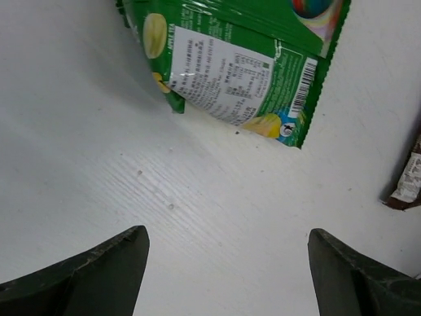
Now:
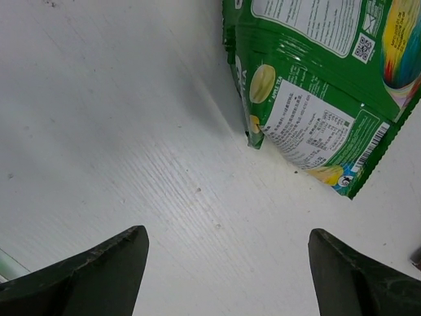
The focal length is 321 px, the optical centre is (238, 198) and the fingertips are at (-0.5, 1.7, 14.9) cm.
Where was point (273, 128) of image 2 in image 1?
[180, 82]
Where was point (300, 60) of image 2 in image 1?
[191, 2]
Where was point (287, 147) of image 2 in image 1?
[207, 102]
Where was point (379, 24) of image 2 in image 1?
out of view
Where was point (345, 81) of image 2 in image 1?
[249, 18]
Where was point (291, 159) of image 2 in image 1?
[219, 115]
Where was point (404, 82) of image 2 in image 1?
[318, 10]
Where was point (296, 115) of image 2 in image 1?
[203, 63]
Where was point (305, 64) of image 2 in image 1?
[197, 5]
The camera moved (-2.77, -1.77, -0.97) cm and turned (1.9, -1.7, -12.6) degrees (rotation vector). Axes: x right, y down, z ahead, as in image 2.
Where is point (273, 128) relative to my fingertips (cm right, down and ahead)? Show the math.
Match in image 1: (180, 82)
Lens distortion: small
With the camera's turn undone = (180, 82) rotated by (-1.9, 1.7, 12.6) degrees = (215, 86)
Parallax in x = 215 - 273 = -58 px
Pixels from centre = 215 - 238 = -23 px
Depth = (focal length * move right - pixels from centre * move ahead) / parallax = (321 * (-2.77) - (-23) * (-0.97)) / (-58) = (-889.17 - 22.31) / (-58) = -911.48 / (-58) = 15.7 cm
Right of the camera = (x - centre x) * depth / focal length = (273 - 238) * 15.7 / 321 = 1.7 cm
Down from the camera = (y - centre y) * depth / focal length = (128 - 198) * 15.7 / 321 = -3.4 cm
Offset = (right, down, depth) - fingertips = (1.7, -3.4, 15.7) - (-0.5, 1.7, 14.9) = (2.2, -5.1, 0.8) cm
Between the fingers? no
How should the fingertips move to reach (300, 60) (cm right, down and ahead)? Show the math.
Match in image 1: (191, 2)
Lens distortion: small
With the camera's turn undone = (191, 2) rotated by (-1.9, 1.7, 12.6) degrees = (243, 12)
Parallax in x = 243 - 300 = -57 px
Pixels from centre = 243 - 238 = 5 px
Depth = (focal length * move right - pixels from centre * move ahead) / parallax = (321 * (-2.77) - 5 * (-0.97)) / (-57) = (-889.17 - (-4.85)) / (-57) = -884.32 / (-57) = 15.5 cm
Right of the camera = (x - centre x) * depth / focal length = (300 - 238) * 15.5 / 321 = 3.0 cm
Down from the camera = (y - centre y) * depth / focal length = (60 - 198) * 15.5 / 321 = -6.7 cm
Offset = (right, down, depth) - fingertips = (3.0, -6.7, 15.5) - (-0.5, 1.7, 14.9) = (3.5, -8.4, 0.6) cm
Between the fingers? no
